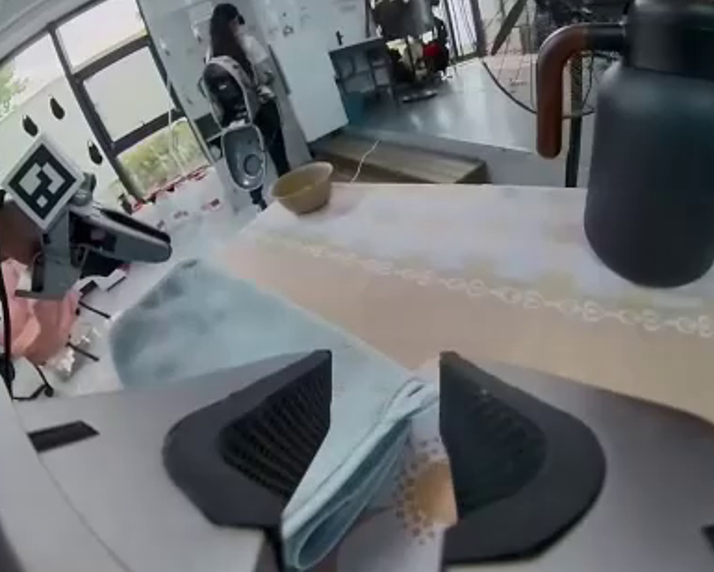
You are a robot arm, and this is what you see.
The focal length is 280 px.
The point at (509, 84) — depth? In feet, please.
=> 6.9
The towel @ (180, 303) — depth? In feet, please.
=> 1.0
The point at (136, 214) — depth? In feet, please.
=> 7.8
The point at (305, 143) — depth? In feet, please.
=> 8.4
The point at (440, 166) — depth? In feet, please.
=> 5.1
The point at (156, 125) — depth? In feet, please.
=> 7.6
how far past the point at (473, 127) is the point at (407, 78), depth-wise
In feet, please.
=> 4.1
